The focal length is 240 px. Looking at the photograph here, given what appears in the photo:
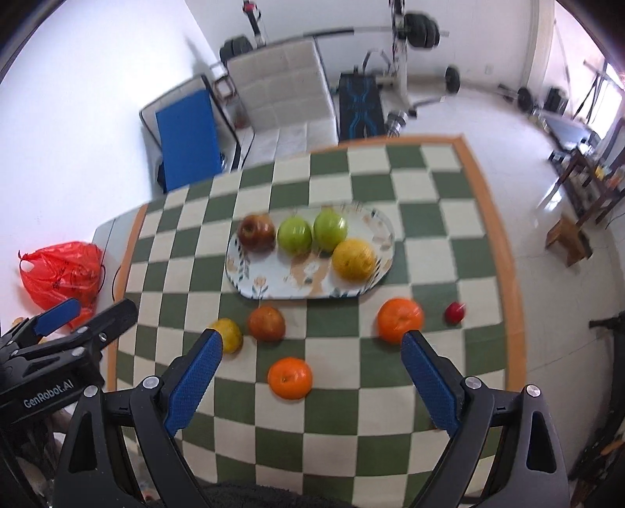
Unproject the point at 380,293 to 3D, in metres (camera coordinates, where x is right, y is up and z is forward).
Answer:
(0.103, -0.042, 0.346)

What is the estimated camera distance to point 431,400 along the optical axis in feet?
0.246

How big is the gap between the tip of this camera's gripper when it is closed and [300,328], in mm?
233

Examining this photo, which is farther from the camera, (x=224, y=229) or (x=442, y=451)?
(x=224, y=229)

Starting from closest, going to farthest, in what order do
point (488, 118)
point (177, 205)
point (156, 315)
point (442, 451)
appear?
point (442, 451) < point (156, 315) < point (177, 205) < point (488, 118)

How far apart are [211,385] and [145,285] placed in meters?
0.287

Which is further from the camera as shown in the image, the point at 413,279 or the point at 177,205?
the point at 177,205

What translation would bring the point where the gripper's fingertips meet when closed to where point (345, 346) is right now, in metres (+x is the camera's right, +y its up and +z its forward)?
(0.049, -0.080, 0.201)

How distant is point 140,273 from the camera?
48.0cm

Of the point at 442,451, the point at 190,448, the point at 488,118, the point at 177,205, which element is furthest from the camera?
the point at 488,118

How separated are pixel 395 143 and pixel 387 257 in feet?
0.905

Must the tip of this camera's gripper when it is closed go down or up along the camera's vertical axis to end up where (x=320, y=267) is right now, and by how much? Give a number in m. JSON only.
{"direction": "up", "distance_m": 0.033}

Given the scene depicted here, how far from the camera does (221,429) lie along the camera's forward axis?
1.039 feet

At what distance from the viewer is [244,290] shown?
370 millimetres

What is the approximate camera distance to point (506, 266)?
11.99 inches

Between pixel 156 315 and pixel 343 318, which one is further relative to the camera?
pixel 156 315

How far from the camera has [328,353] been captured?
33.2cm

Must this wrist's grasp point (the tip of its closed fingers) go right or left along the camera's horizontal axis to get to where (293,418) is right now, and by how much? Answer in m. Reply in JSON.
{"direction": "left", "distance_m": 0.027}

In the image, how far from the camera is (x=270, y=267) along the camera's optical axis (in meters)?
0.394

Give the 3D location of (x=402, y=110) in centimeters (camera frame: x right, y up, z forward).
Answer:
(70.7, 118.7, 148.2)

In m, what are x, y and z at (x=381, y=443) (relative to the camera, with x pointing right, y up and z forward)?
(0.101, -0.255, 0.263)

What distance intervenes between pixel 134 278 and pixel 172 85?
4.252ft

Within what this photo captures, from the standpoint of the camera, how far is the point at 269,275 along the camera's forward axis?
38.9 centimetres

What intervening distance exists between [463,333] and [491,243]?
0.538 feet

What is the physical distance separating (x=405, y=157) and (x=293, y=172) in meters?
0.233

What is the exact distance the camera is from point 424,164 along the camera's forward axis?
410mm

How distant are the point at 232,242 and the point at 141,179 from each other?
899mm
